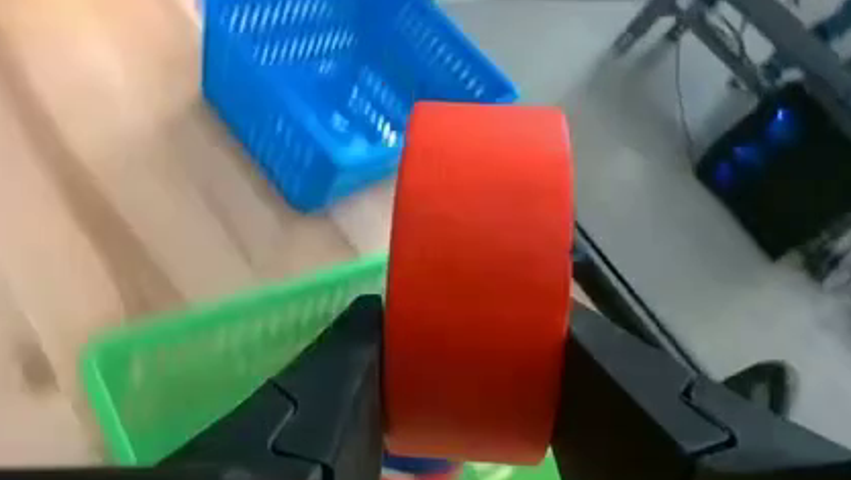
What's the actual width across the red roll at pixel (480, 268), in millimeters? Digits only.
24

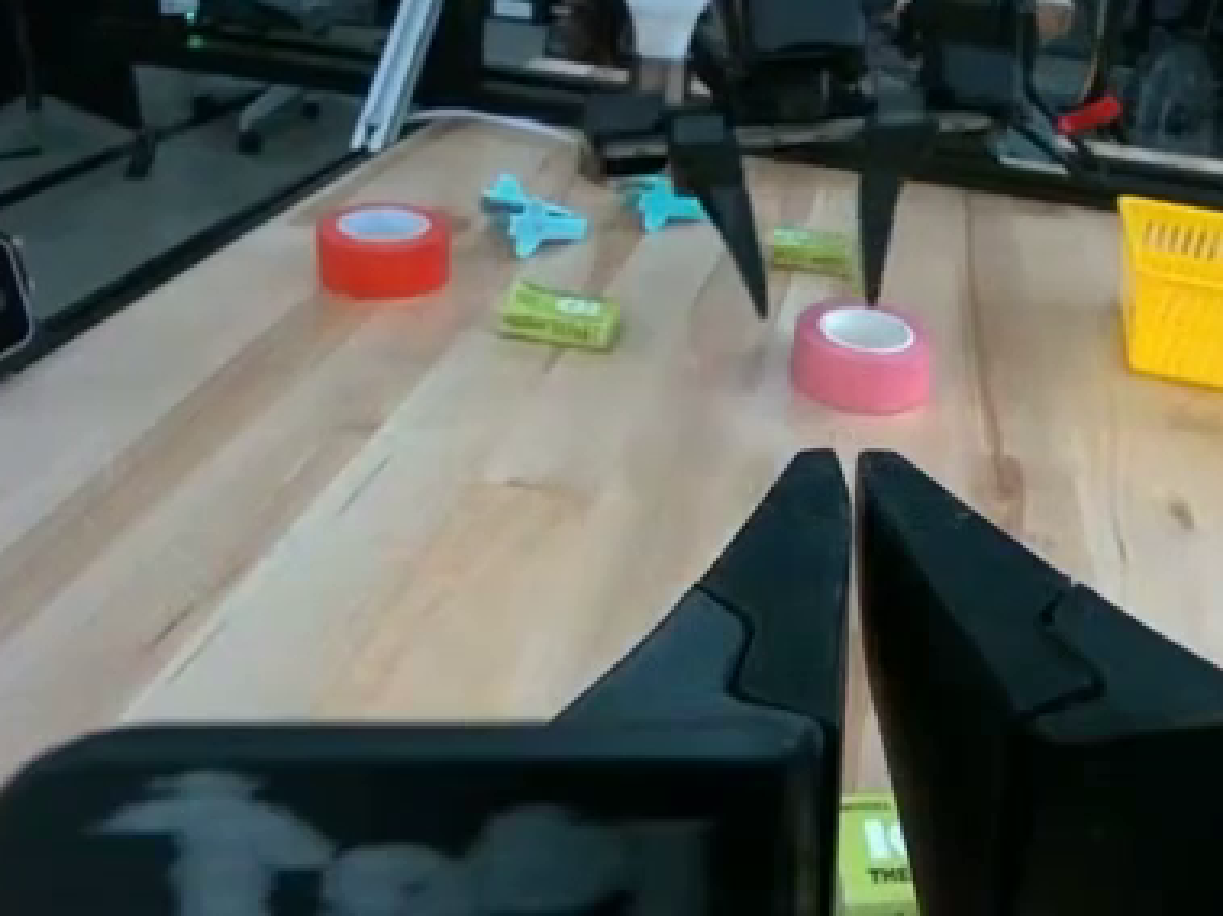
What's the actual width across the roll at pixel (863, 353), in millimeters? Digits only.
59

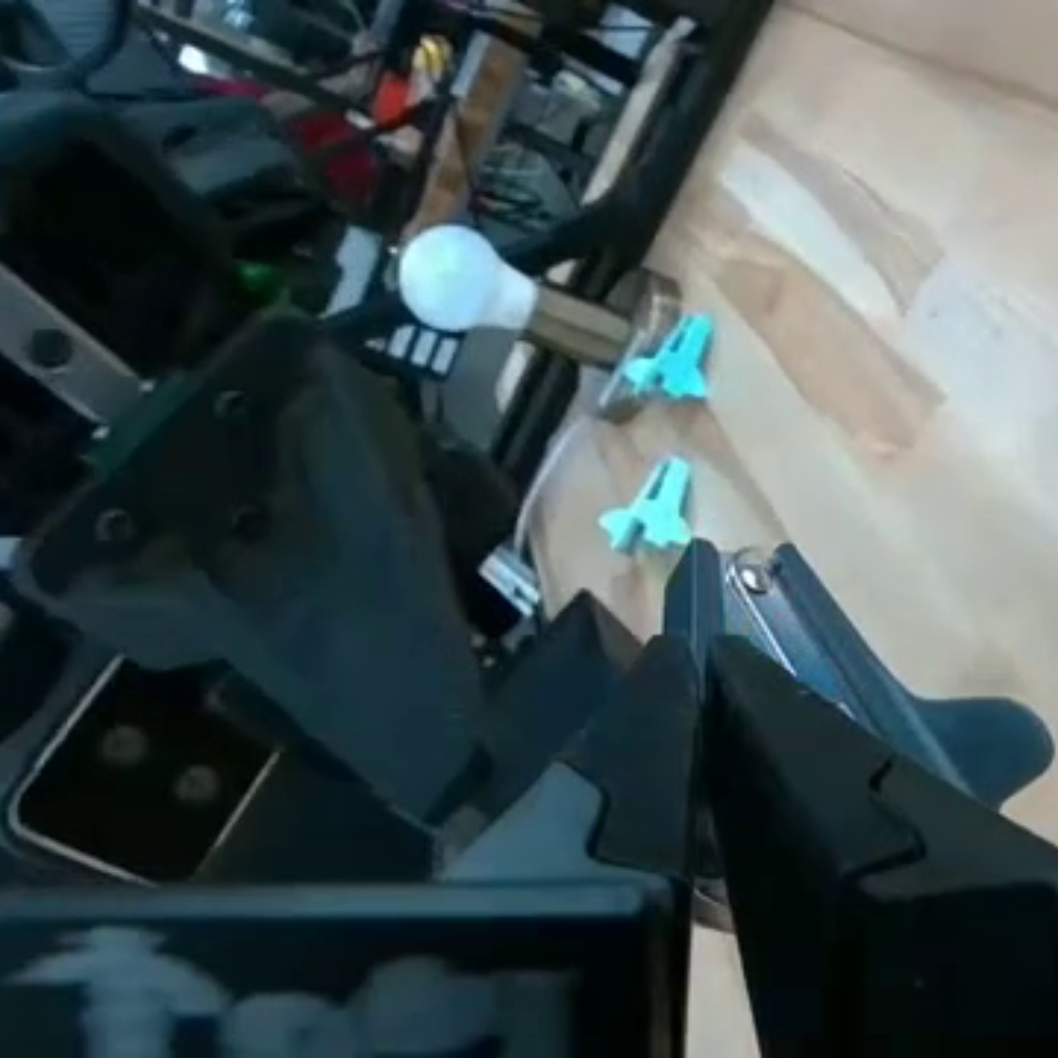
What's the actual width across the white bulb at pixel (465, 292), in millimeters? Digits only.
72

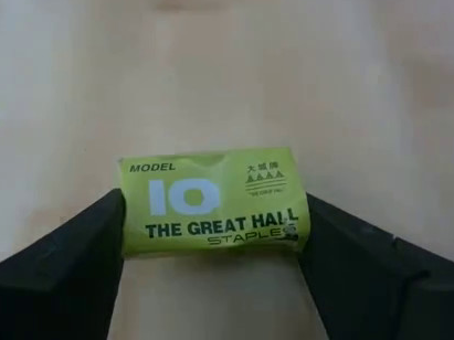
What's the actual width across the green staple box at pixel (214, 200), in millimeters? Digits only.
27

